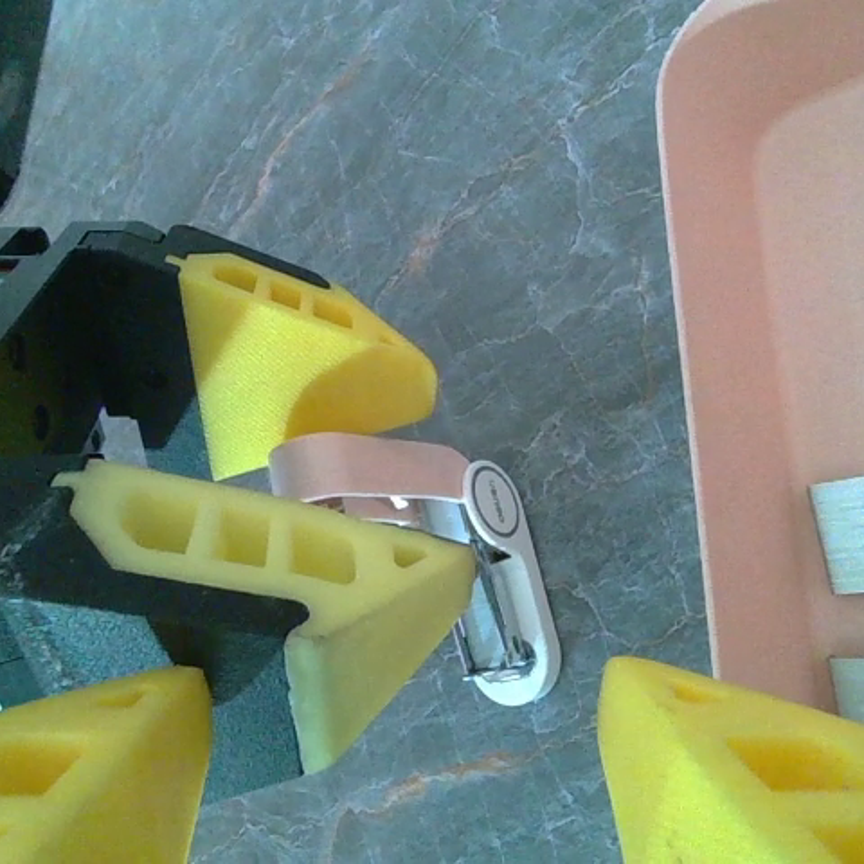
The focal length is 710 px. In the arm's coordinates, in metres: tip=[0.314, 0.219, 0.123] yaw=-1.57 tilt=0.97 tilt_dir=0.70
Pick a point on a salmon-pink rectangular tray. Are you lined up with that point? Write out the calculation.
Salmon-pink rectangular tray: pixel (818, 116)
Going straight down, the gripper lands at: (705, 643)
Gap right in the picture ≈ 0.040 m
Gap up in the picture ≈ 0.123 m
Picture right, in the arm's axes = (cos(yaw), sin(yaw)) = (cos(-1.57), sin(-1.57)) = (0.001, -1.000)
Picture up, in the arm's axes = (-sin(yaw), cos(yaw)) = (1.000, 0.001)
Move = gap right · picture right + gap up · picture up = 0.040 · (0.001, -1.000) + 0.123 · (1.000, 0.001) = (0.123, -0.040) m
Target = tip + move = (0.314, 0.219) + (0.123, -0.040) = (0.437, 0.179) m
Distance to move = √(0.123² + (-0.040)²) = 0.129 m
Lined up (within 0.02 m)? 0.129 ≥ 0.02, so no
